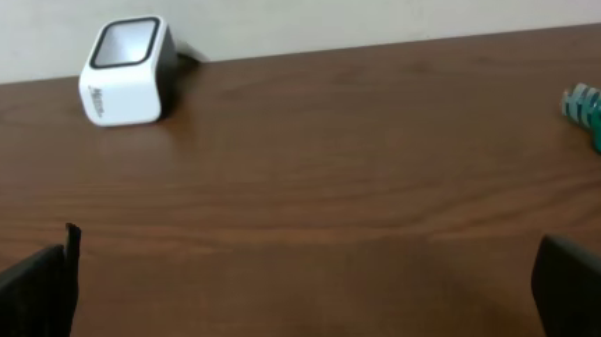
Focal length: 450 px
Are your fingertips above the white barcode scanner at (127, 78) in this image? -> no
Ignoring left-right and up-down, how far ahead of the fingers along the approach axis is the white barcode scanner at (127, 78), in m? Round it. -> 0.38 metres
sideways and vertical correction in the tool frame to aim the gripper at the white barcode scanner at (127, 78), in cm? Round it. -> left 18 centimetres; down 9 centimetres
